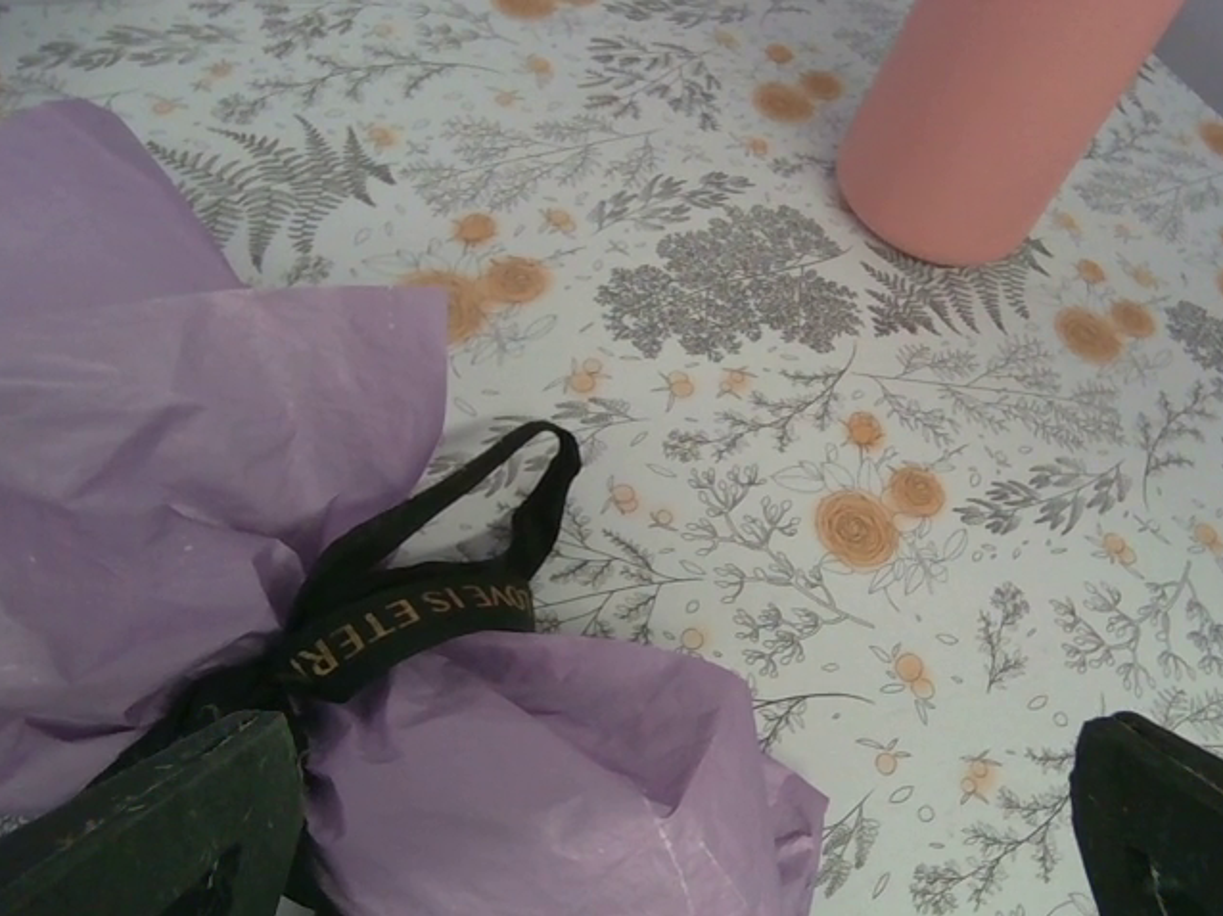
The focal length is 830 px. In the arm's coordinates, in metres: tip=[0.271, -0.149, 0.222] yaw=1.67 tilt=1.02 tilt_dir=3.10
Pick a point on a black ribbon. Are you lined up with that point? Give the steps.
Black ribbon: pixel (372, 614)
Where the gripper would land, going straight down: (569, 888)
Gap right in the picture ~ -0.061 m
Gap up in the picture ~ 0.070 m
Picture right, in the arm's axes = (cos(yaw), sin(yaw)) = (cos(1.67), sin(1.67)) = (-0.099, 0.995)
Picture up, in the arm's axes = (-sin(yaw), cos(yaw)) = (-0.995, -0.099)
Move = gap right * picture right + gap up * picture up = -0.061 * (-0.099, 0.995) + 0.070 * (-0.995, -0.099) = (-0.064, -0.068) m
Target = tip + move = (0.271, -0.149) + (-0.064, -0.068) = (0.207, -0.217) m
Length of the move = sqrt((-0.064)**2 + (-0.068)**2) = 0.093 m
Lined up (within 0.02 m)? 0.093 >= 0.02, so no
